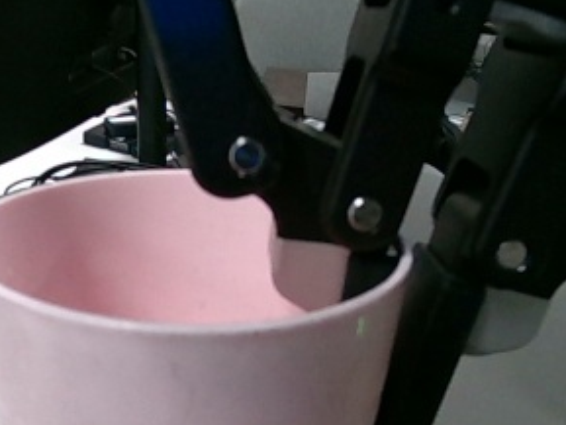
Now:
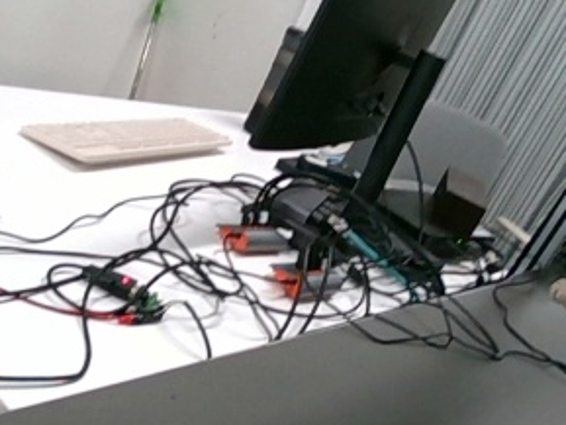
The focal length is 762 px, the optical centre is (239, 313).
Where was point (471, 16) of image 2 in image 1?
out of view
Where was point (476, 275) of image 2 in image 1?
hidden
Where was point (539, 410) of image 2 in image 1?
hidden
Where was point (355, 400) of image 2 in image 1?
hidden
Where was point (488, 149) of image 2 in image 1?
[341, 12]
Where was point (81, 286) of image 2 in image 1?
out of view
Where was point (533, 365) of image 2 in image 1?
hidden
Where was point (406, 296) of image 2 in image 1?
hidden
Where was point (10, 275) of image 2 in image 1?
out of view
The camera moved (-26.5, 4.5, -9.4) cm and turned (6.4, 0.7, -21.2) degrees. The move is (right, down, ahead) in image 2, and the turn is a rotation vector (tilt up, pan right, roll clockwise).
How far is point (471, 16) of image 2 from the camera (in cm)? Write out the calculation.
Same point in image 1: out of view, so can't triangulate
Estimated depth: about 257.4 cm
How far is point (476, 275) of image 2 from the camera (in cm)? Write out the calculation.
Same point in image 1: hidden, so can't triangulate
Estimated depth: about 137.1 cm
